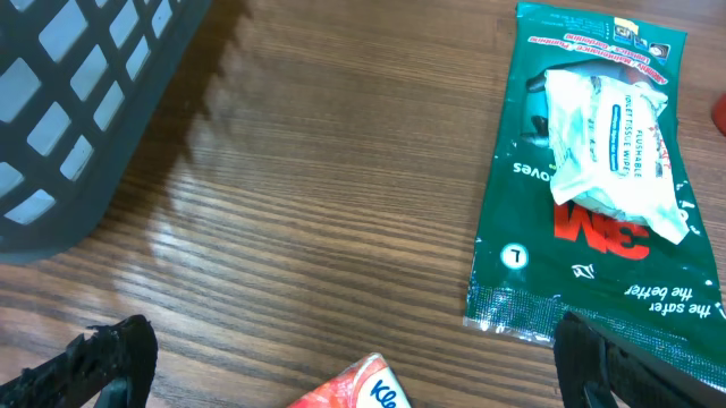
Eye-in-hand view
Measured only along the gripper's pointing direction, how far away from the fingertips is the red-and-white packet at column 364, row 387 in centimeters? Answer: 4.7
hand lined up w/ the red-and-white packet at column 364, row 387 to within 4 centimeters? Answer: no
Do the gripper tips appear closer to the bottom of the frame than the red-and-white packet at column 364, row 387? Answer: no
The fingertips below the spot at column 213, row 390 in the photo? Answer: no
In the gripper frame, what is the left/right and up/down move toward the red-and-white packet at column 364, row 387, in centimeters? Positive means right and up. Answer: (0.1, -8.2)
